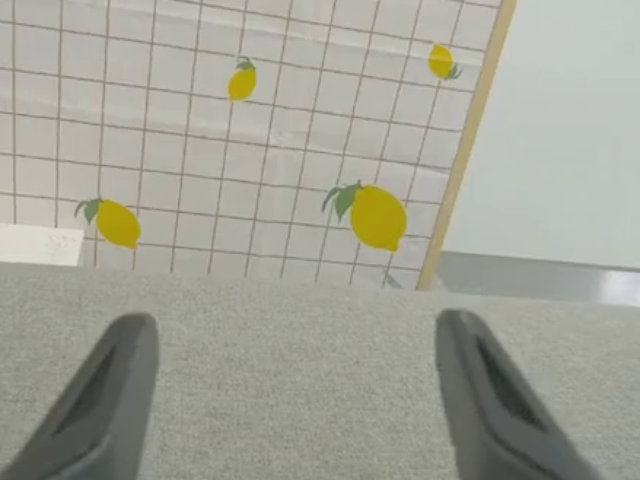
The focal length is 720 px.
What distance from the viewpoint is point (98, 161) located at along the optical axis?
872mm

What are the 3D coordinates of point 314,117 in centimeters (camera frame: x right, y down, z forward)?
(-1.0, -15.1, 90.0)

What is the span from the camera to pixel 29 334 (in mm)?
323

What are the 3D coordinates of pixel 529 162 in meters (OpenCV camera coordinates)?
(0.334, -0.124, 1.195)

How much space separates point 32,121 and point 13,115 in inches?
0.86

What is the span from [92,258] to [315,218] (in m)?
0.295

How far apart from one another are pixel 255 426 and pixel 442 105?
2.309 feet

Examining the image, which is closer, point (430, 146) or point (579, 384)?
point (579, 384)

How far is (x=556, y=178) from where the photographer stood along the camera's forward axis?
1.218 meters

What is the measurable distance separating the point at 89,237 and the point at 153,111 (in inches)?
7.40

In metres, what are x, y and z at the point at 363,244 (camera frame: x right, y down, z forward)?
(0.057, 0.006, 0.994)

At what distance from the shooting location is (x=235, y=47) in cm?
84.4

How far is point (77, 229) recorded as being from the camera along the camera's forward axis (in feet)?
2.972

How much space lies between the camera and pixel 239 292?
15.51 inches

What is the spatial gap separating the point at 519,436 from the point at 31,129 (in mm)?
841

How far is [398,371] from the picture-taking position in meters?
0.351

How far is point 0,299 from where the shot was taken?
1.155ft

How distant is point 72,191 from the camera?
0.883 m

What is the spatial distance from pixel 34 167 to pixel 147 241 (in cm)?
16.9
